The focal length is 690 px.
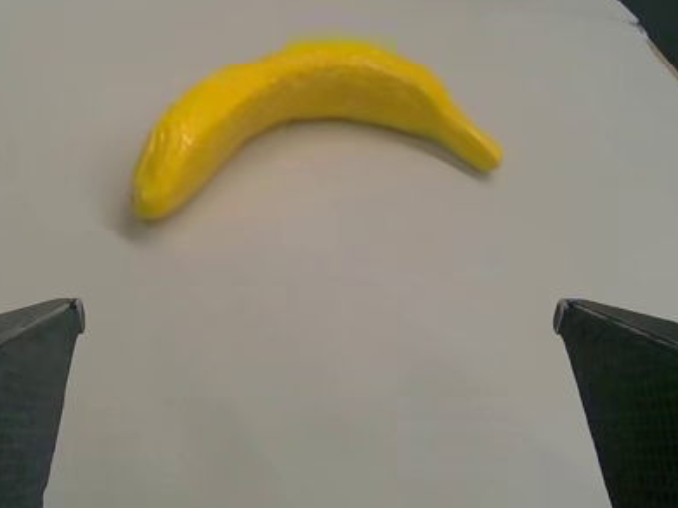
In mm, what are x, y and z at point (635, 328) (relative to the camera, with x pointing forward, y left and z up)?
(85, -35, -9)

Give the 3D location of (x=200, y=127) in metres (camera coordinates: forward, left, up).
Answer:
(0.216, 0.044, 0.040)

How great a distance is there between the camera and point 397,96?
275 millimetres

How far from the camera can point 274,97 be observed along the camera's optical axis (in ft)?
0.809

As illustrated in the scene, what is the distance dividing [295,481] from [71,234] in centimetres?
10.0

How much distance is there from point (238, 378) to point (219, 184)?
8.1cm

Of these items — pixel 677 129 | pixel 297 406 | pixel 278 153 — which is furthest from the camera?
pixel 677 129

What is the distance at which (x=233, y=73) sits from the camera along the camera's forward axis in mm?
234

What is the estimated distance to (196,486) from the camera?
0.151 metres

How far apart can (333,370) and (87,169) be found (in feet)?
0.356

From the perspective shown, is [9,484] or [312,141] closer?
[9,484]

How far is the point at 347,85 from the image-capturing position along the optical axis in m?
0.268

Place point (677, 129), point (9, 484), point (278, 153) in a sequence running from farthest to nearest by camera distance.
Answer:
point (677, 129) > point (278, 153) > point (9, 484)

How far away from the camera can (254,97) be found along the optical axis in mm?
235

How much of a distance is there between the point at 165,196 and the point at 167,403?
6.8cm

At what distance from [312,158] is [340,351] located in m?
0.090

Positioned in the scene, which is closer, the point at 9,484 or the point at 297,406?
the point at 9,484

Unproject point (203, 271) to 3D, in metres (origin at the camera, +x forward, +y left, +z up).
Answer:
(0.203, 0.040, -0.005)

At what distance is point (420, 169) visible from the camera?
0.267 m

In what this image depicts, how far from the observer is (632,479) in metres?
0.084

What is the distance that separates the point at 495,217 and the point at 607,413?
17.2cm

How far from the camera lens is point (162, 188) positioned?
204mm

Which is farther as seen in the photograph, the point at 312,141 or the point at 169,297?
the point at 312,141
